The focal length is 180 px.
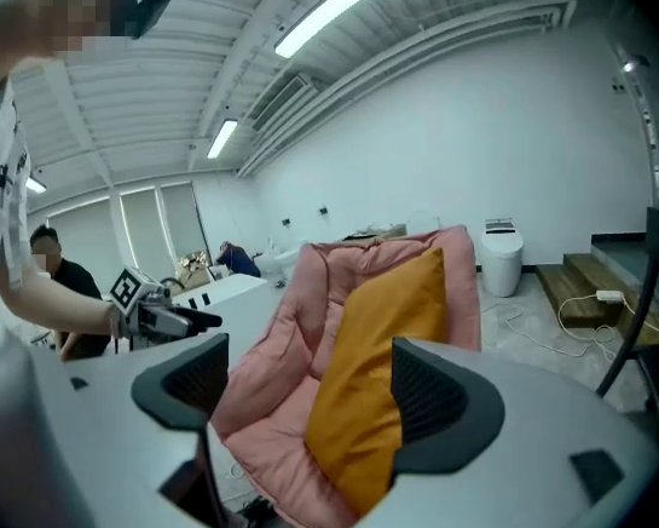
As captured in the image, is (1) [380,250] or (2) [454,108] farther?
(2) [454,108]

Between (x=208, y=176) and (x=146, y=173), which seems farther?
(x=208, y=176)

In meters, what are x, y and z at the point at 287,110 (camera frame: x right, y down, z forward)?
(-0.562, -2.212, 2.091)

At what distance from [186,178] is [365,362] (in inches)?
186.06

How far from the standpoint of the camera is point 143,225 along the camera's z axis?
2.582 m

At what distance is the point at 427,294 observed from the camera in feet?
1.147

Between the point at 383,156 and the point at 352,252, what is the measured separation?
2055 millimetres

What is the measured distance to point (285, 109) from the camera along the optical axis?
2.062 m

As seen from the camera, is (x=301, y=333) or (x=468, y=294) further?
(x=301, y=333)

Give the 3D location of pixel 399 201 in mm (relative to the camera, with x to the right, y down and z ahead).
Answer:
(907, -781, 2210)

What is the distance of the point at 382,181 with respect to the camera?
2252 mm

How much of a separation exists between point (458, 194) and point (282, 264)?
2.802 m

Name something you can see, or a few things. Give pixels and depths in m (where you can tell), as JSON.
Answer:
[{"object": "pillow", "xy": [373, 371], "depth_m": 0.316}, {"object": "white cable", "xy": [581, 298]}]

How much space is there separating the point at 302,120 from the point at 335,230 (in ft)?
6.018

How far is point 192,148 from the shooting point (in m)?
2.153

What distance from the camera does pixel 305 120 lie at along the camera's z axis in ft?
7.464

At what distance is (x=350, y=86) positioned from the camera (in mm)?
1646

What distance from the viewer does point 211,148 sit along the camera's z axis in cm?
228.8
